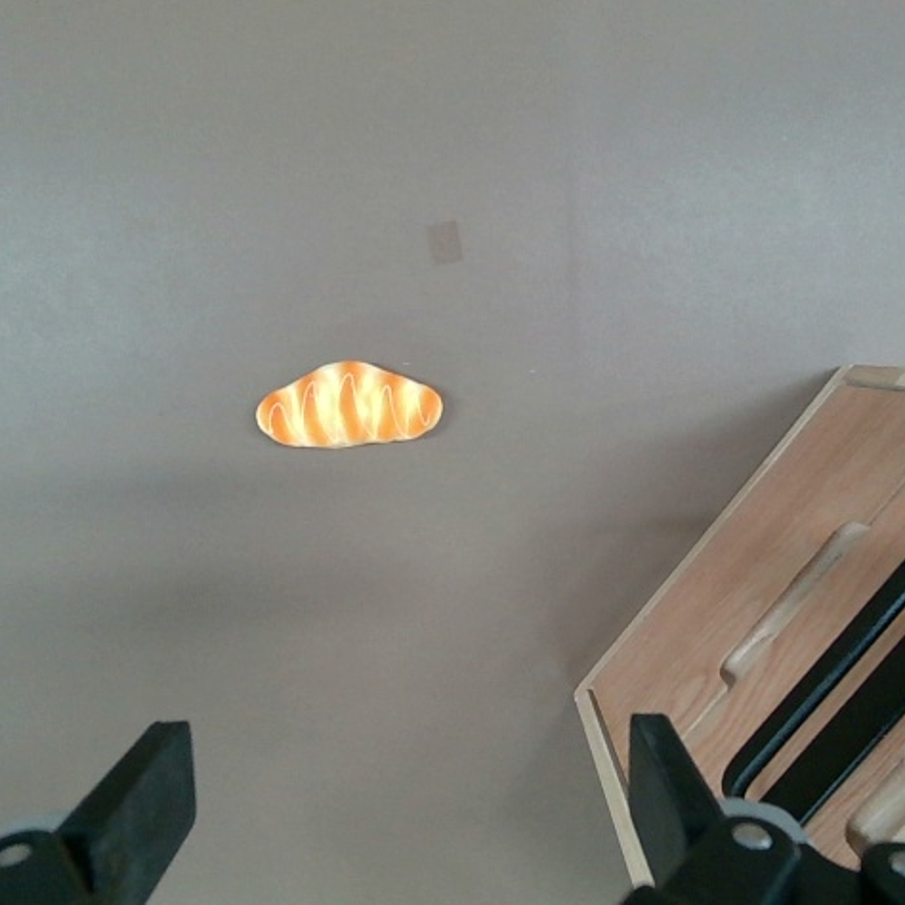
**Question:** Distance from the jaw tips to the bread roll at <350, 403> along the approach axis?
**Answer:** 38.7cm from the fingertips.

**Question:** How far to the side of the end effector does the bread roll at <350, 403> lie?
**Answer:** 6.7cm to the left or so.

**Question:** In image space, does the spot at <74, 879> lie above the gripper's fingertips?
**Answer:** No.

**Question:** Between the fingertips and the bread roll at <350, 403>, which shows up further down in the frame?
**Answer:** In the frame, the fingertips appear further down.

